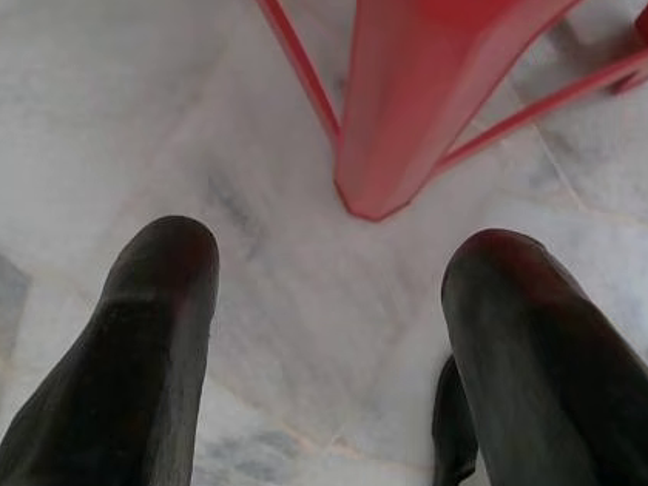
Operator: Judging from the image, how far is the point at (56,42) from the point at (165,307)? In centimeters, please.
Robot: 68.6
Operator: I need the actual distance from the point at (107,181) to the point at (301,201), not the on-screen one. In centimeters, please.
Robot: 21.1
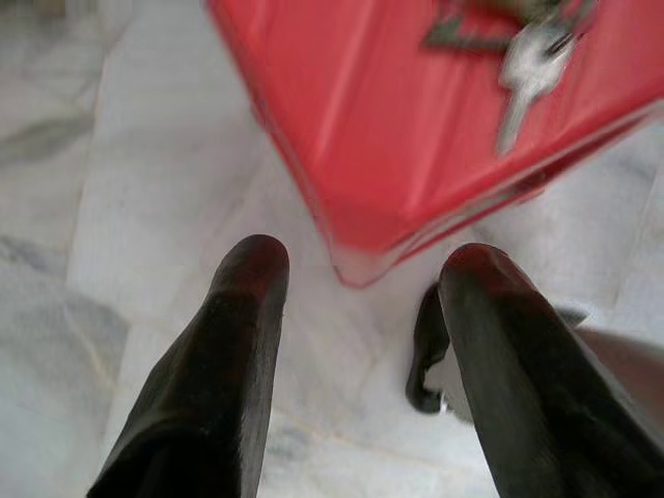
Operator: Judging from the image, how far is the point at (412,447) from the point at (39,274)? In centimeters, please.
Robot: 66.1
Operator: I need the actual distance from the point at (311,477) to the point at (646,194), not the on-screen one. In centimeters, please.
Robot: 66.4
